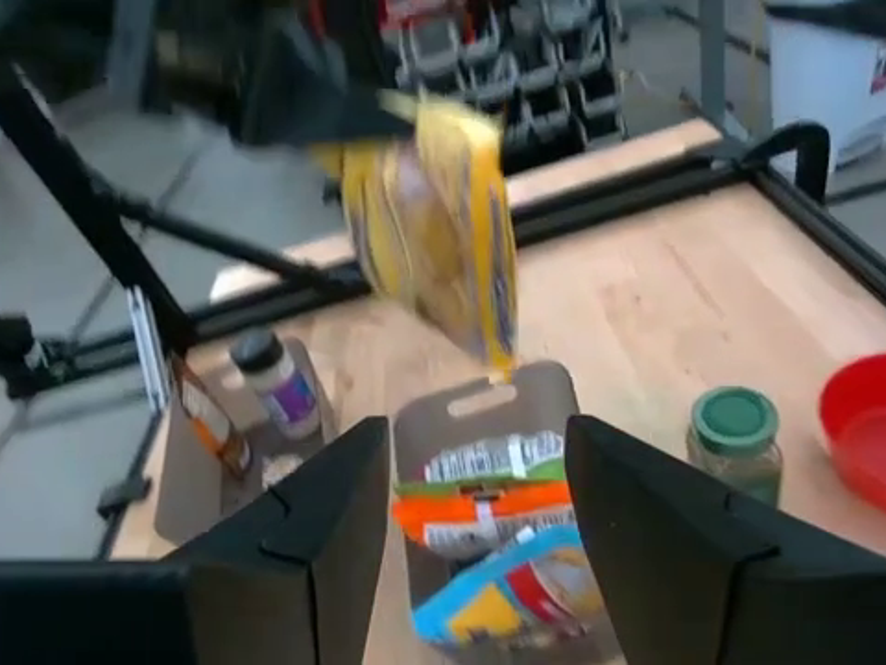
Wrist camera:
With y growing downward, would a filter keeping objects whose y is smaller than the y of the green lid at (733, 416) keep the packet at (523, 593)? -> No
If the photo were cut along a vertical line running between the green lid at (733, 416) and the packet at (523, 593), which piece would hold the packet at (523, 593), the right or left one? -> Left
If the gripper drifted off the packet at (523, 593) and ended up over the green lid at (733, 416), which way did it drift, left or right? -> Right
